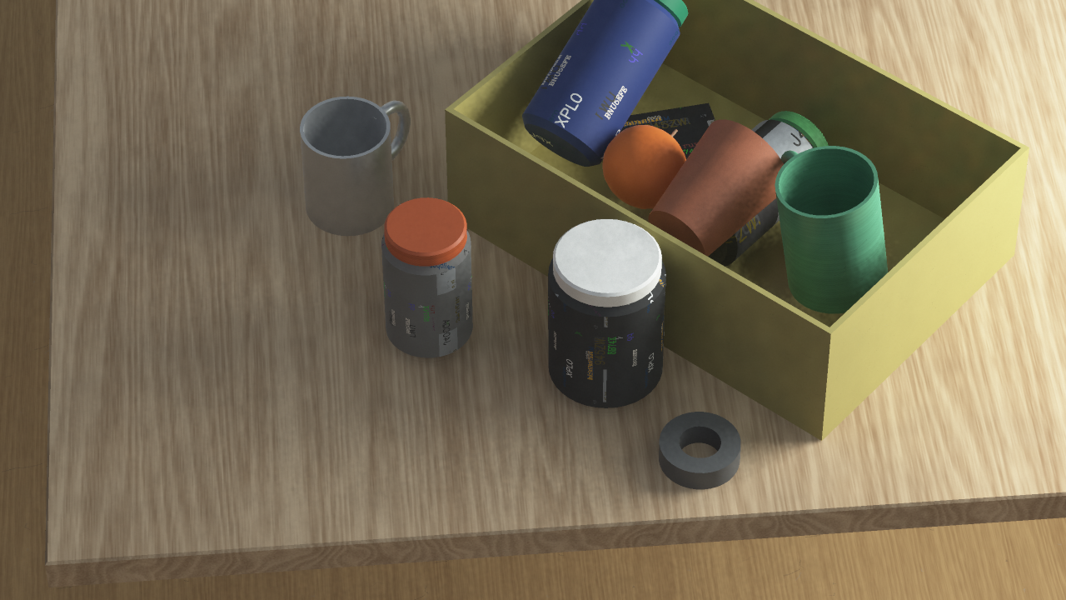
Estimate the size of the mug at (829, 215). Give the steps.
Real size ≈ 12.9 cm
Edges: (822, 147), (841, 312)
Size in the image = √((841 − 822)² + (312 − 147)²) = 166 px
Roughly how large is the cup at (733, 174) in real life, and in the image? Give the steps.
Real size ≈ 10.2 cm
Edges: (687, 243), (759, 136)
Size in the image = √((759 − 687)² + (243 − 136)²) = 129 px
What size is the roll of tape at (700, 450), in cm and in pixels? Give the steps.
Real size ≈ 6.1 cm
Edges: (659, 450), (739, 450)
Size in the image = 739 − 659 = 80 px
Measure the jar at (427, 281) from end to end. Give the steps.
Real size ≈ 12.8 cm
Edges: (425, 197), (429, 356)
Size in the image = √((429 − 425)² + (356 − 197)²) = 159 px
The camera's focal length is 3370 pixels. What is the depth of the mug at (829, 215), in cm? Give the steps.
Distance = focal length × real size / size in the image = 3370 × 12.9 / 166 = 261.9 cm
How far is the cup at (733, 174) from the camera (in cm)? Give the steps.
Distance = focal length × real size / size in the image = 3370 × 10.2 / 129 = 266.5 cm
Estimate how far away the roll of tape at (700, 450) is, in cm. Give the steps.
Distance = focal length × real size / size in the image = 3370 × 6.1 / 80 = 257.0 cm
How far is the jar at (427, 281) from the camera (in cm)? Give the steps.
Distance = focal length × real size / size in the image = 3370 × 12.8 / 159 = 271.3 cm
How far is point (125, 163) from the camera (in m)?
2.80
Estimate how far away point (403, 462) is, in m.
2.58
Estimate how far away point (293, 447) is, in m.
2.58
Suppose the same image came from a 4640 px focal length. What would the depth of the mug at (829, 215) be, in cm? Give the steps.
Distance = focal length × real size / size in the image = 4640 × 12.9 / 166 = 360.6 cm
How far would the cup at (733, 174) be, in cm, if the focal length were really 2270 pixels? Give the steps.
Distance = focal length × real size / size in the image = 2270 × 10.2 / 129 = 179.5 cm
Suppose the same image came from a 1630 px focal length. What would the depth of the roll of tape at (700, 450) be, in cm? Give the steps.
Distance = focal length × real size / size in the image = 1630 × 6.1 / 80 = 124.3 cm
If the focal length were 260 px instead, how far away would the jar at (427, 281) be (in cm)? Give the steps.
Distance = focal length × real size / size in the image = 260 × 12.8 / 159 = 20.9 cm
